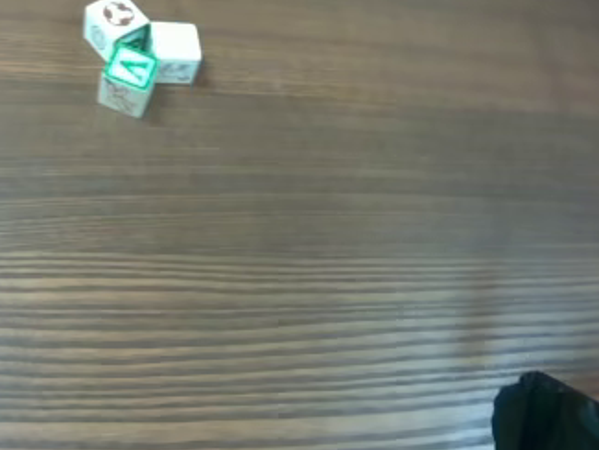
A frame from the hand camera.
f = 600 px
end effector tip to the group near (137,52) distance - 313mm.
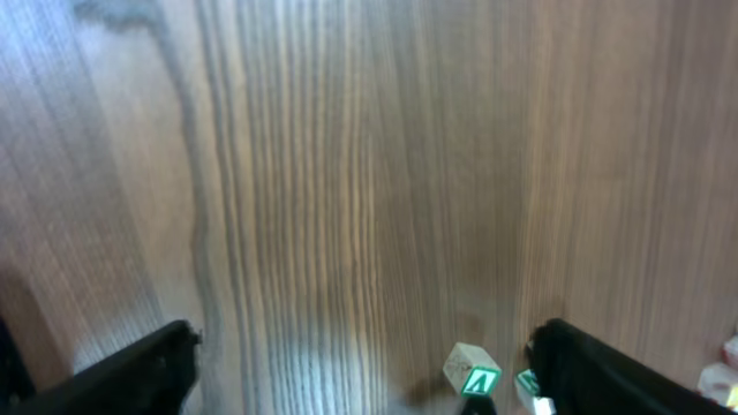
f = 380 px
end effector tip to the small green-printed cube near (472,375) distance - 236mm.
